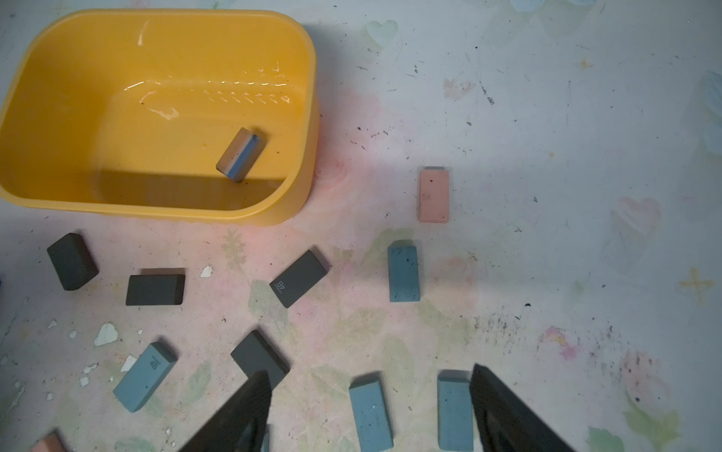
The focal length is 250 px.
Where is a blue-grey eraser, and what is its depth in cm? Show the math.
Location: (151, 368)
Endpoints: (132, 367), (157, 386)
Size in pixels = √((157 − 132)² + (386 − 367)²) = 31 px
Real size ≈ 2.7 cm
Distance from the camera = focal length × real size ÷ size in pixels = 250 × 2.7 ÷ 31 = 21.8 cm
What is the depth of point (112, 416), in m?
0.213
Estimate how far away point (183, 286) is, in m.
0.230
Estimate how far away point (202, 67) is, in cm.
26.4
